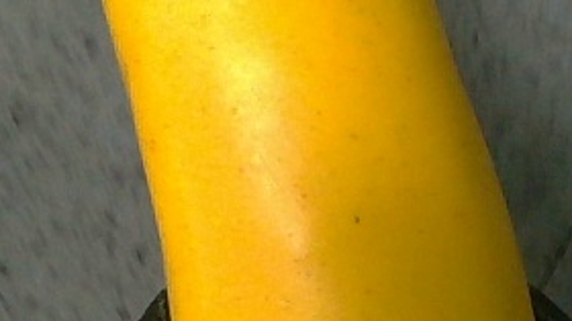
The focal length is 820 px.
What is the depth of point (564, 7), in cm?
16.6
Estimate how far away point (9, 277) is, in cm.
15.2
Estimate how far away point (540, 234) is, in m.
0.150
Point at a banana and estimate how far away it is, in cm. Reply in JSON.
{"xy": [289, 138], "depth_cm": 7.1}
